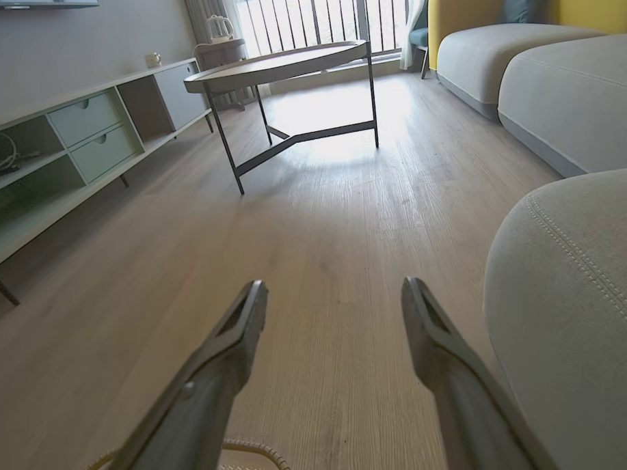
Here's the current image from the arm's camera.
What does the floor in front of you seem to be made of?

It seems to be made of wood or wood-look planks.

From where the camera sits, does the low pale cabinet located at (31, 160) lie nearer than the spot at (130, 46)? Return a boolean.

True

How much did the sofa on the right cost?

I can't tell what the sofa cost from this photo.

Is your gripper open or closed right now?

It's open.

